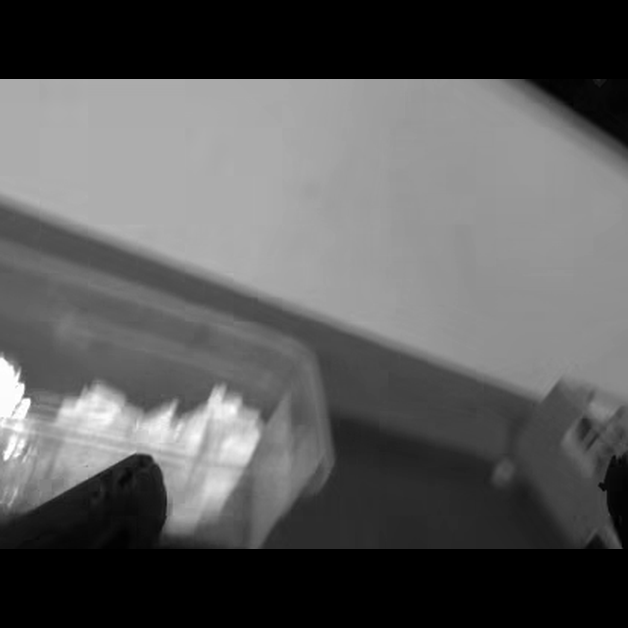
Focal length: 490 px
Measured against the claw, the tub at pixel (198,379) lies left.
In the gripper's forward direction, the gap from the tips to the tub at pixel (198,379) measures 211 millimetres.
